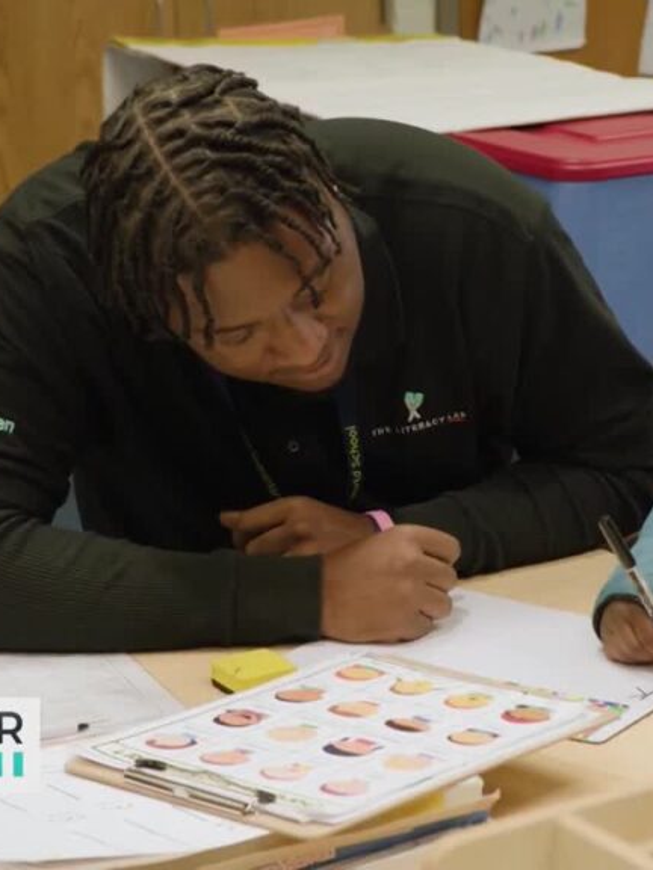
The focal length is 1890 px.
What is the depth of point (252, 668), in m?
1.413
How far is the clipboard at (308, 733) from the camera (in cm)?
116.1
